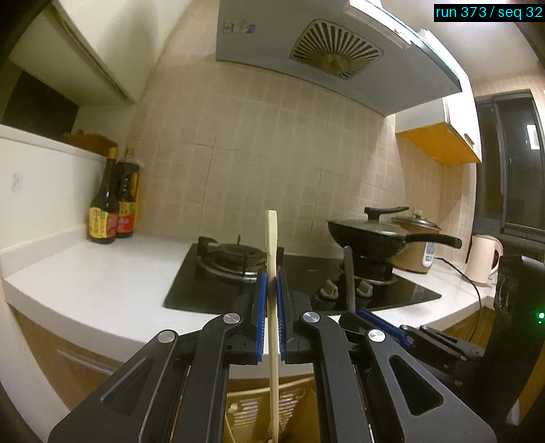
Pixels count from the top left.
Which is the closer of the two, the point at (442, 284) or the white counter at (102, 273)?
The white counter at (102, 273).
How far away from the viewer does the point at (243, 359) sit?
6.4 cm.
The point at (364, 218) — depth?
93.5 cm.
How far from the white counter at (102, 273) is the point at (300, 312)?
41.3 cm.
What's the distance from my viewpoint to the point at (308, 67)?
69.9 cm.
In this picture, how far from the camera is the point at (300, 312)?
8.4 cm.
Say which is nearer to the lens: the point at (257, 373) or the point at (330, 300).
The point at (257, 373).
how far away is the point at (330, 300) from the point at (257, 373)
22.7 cm.
